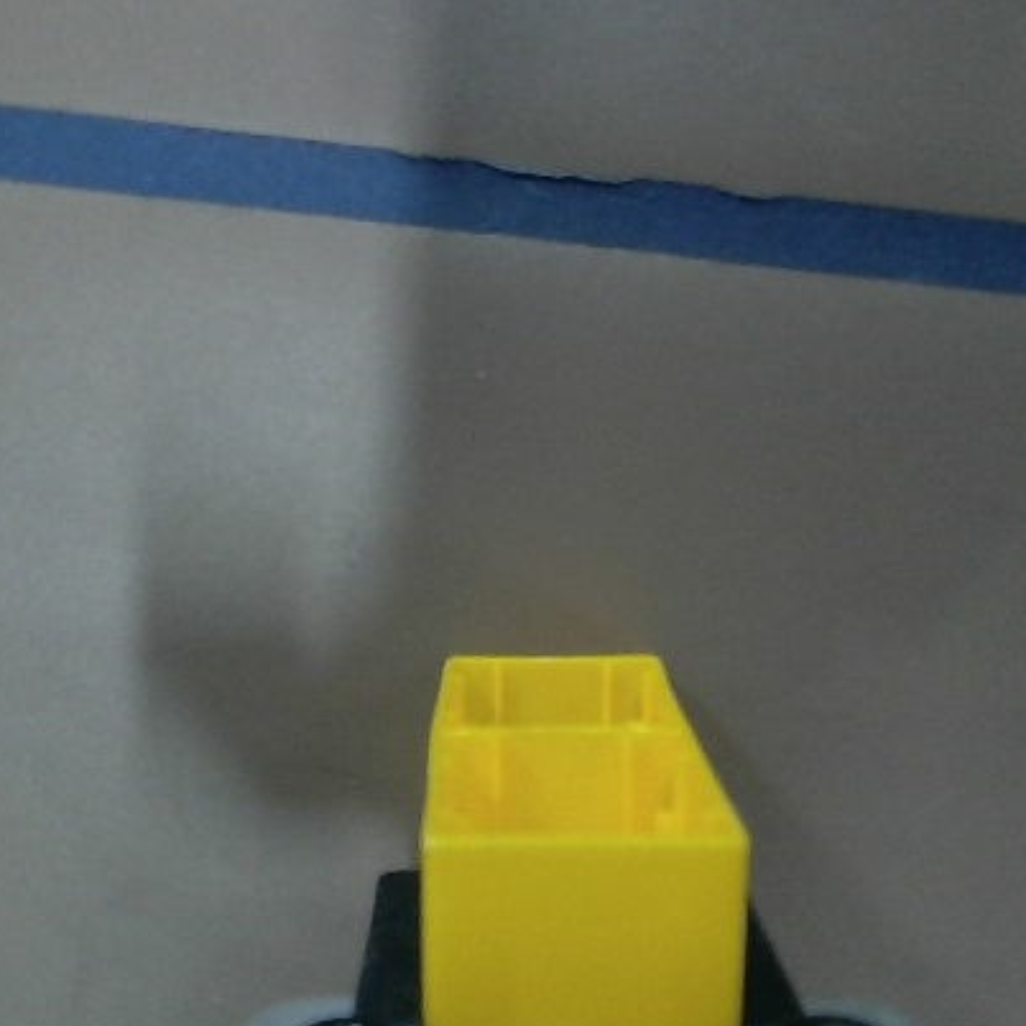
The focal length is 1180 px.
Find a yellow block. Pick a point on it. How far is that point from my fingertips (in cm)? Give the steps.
Where the fingertips would meet: pixel (573, 937), depth ≈ 16.0 cm
Yellow block: pixel (585, 838), depth ≈ 11.9 cm
Forward = object depth − fingertip depth = 11.9 − 16.0 = -4.1 cm
Right of the fingertips ≈ -0.2 cm
Down from the fingertips ≈ -2.5 cm
Total distance = √(forward² + right² + down²) = √((-4.1)² + (-0.2)² + (-2.5)²) = 4.8 cm
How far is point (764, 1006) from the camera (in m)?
0.123
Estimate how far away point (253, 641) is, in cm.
17.3
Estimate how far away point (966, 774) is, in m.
0.180
